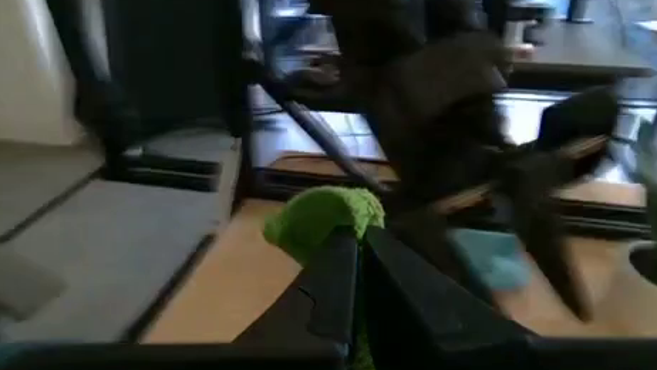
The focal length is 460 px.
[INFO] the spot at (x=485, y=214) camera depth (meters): 0.26
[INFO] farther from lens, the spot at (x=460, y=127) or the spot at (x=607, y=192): spot at (x=607, y=192)
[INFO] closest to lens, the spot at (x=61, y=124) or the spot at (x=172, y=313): spot at (x=172, y=313)
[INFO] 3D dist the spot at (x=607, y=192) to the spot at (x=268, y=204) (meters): 0.54
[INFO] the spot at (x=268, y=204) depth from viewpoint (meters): 0.76
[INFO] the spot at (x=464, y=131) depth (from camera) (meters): 0.26
